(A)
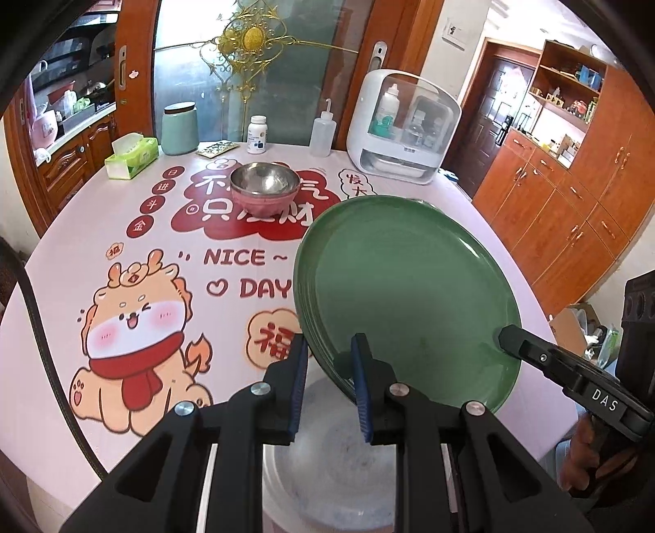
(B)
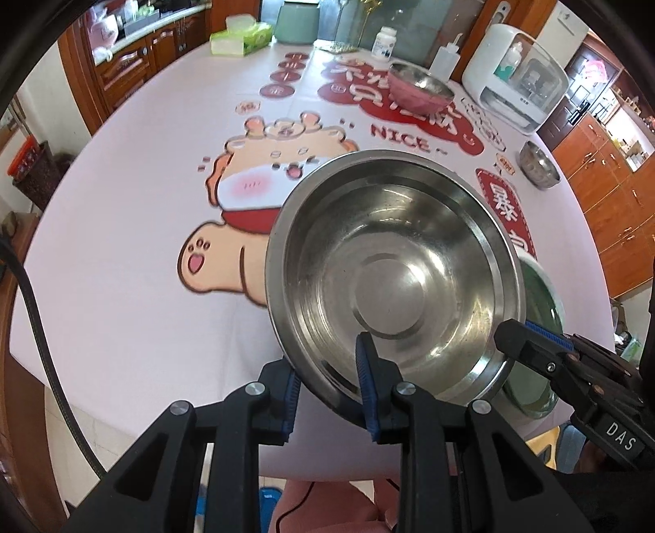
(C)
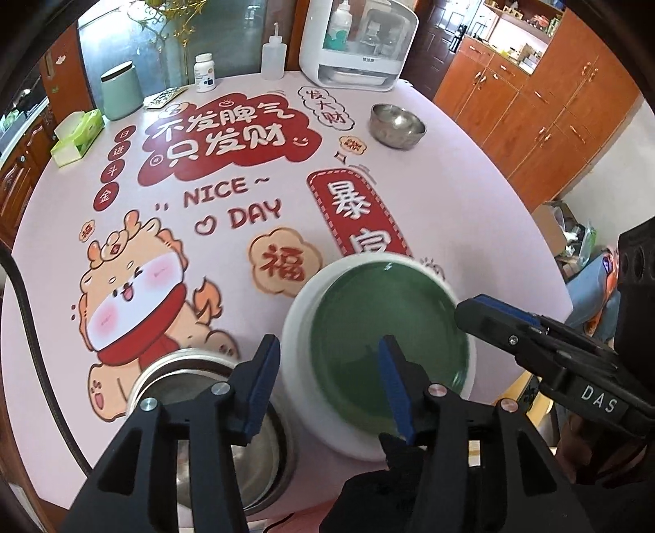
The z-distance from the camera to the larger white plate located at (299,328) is 23.8cm.
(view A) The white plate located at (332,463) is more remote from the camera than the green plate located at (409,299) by 5.4cm.
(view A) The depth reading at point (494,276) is 17.4cm.
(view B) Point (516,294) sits 12.4cm from the camera.
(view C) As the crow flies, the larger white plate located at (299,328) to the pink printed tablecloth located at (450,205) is 33.5cm.
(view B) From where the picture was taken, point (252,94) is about 30.3cm away.
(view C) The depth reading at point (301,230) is 31.0cm.
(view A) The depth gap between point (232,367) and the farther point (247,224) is 15.4cm.
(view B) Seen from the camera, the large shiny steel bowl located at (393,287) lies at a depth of 16.2cm.
